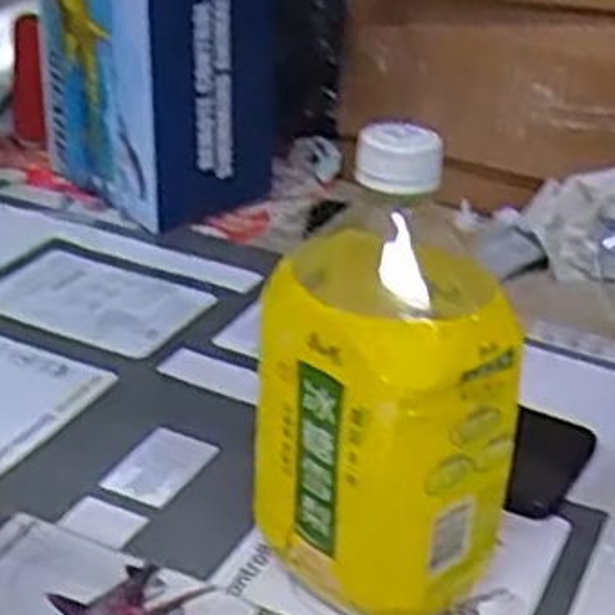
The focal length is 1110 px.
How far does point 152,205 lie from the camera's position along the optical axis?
0.796 m

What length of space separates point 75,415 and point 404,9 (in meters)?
0.392

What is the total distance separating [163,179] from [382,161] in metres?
0.400

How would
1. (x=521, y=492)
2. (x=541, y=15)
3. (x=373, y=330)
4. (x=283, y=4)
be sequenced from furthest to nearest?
(x=283, y=4) → (x=541, y=15) → (x=521, y=492) → (x=373, y=330)

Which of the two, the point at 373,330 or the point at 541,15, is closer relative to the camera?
the point at 373,330

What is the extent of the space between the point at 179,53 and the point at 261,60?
0.244ft

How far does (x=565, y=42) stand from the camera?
0.760 metres

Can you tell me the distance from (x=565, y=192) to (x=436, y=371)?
15.29 inches

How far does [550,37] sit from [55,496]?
1.506 ft

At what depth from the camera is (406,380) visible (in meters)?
0.407

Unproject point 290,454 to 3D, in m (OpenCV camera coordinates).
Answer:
(-0.007, 0.060, 0.453)

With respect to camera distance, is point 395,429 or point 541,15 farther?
point 541,15

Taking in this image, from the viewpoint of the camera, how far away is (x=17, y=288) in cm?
71.7

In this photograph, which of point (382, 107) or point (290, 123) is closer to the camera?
point (382, 107)

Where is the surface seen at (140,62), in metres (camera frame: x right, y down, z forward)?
(-0.113, -0.166, 0.746)

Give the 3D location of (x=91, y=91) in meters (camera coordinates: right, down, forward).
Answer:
(-0.158, -0.158, 0.807)

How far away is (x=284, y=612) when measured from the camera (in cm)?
47.7

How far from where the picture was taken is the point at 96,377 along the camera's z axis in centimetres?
62.6

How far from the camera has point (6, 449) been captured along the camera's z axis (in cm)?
57.2

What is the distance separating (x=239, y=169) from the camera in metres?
0.826

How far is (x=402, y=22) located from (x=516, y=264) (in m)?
0.200

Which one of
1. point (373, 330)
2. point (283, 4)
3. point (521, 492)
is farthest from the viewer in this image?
point (283, 4)

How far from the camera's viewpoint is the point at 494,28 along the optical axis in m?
0.778
